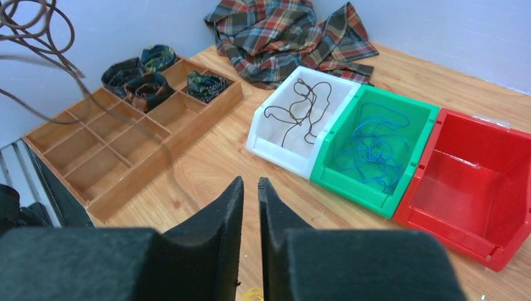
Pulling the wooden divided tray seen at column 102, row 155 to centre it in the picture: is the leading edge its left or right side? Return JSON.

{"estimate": "right"}

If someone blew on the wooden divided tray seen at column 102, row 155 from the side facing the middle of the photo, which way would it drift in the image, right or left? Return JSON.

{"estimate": "left"}

